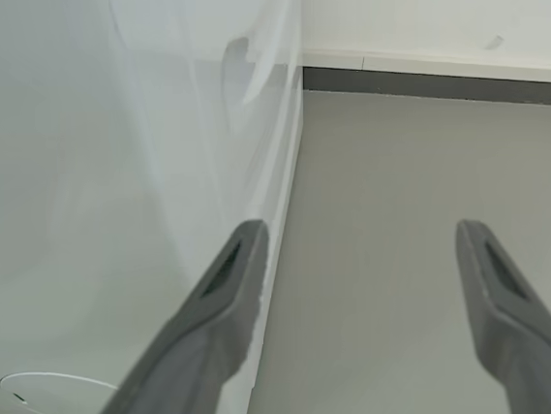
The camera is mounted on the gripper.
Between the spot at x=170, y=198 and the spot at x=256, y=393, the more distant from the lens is the spot at x=256, y=393.
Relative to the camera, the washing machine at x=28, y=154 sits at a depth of 20 centimeters.
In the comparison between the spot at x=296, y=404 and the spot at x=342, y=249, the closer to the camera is the spot at x=296, y=404.
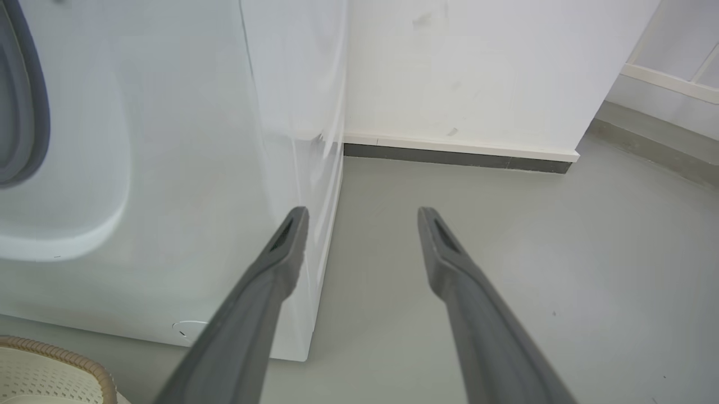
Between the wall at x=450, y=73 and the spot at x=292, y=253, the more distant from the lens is the wall at x=450, y=73.
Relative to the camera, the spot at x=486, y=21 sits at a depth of 60 centimeters.
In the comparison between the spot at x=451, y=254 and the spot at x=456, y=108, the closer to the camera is the spot at x=451, y=254.
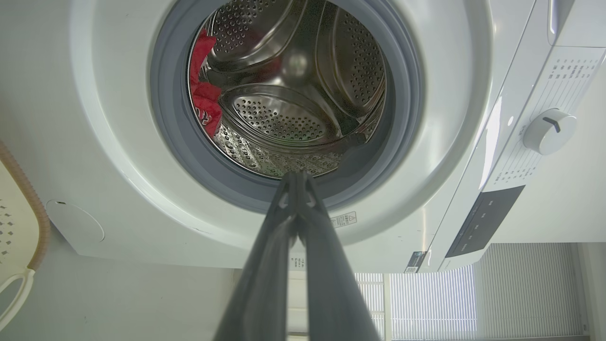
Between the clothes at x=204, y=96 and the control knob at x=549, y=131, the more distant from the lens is the clothes.
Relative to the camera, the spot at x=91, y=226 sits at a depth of 42 centimeters.
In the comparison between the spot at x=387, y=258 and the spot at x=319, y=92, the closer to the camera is the spot at x=387, y=258.
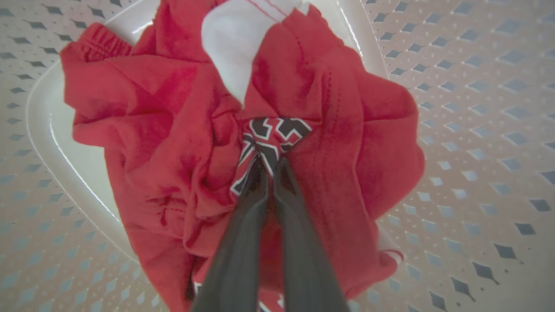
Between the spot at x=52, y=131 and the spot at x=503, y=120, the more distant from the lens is the spot at x=52, y=131.
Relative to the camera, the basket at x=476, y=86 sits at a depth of 11 centimeters.
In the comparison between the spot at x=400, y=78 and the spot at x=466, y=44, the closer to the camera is the spot at x=466, y=44.
